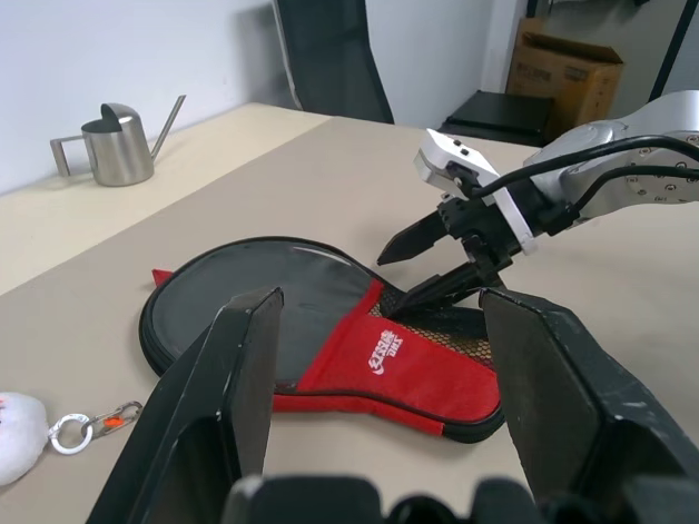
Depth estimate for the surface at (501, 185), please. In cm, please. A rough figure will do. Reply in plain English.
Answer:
Looking through the camera, the surface at (501, 185) is about 27 cm away.
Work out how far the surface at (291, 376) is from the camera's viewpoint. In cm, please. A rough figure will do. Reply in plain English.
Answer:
The surface at (291, 376) appears at a camera distance of 29 cm.
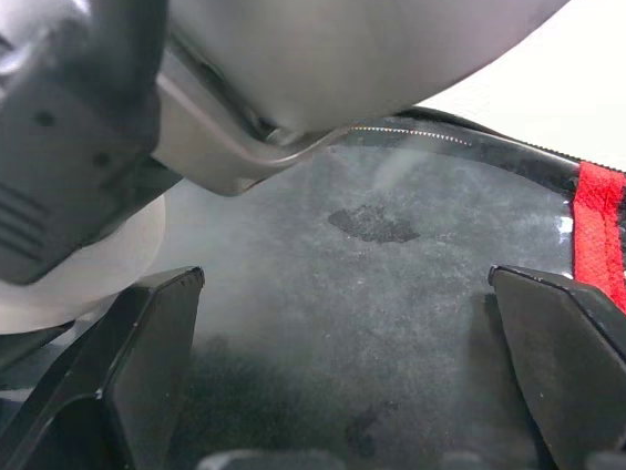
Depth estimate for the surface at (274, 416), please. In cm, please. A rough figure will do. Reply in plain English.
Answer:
Looking through the camera, the surface at (274, 416) is about 9 cm away.
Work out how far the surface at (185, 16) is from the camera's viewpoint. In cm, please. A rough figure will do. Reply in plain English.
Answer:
The surface at (185, 16) appears at a camera distance of 5 cm.
